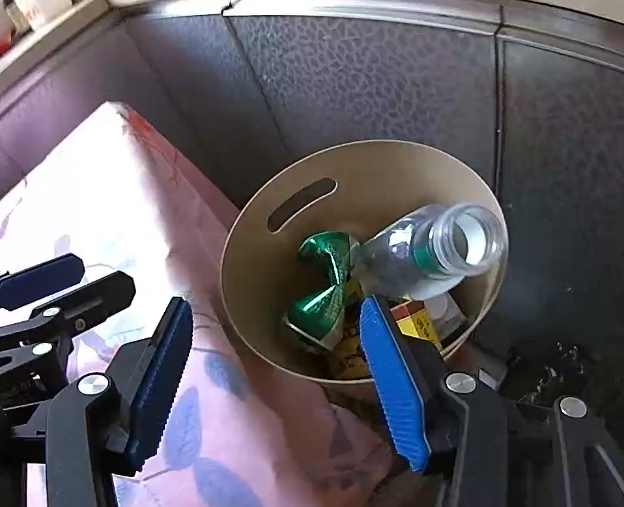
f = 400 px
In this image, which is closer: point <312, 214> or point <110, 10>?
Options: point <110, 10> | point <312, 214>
point <312, 214>

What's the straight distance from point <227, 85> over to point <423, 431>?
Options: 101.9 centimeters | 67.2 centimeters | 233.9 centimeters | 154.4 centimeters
67.2 centimeters

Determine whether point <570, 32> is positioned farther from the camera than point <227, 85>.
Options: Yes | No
No

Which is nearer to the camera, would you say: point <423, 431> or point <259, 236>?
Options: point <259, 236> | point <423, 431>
point <423, 431>

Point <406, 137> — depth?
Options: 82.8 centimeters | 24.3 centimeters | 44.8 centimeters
44.8 centimeters

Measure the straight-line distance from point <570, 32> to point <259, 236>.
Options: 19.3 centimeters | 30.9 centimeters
30.9 centimeters

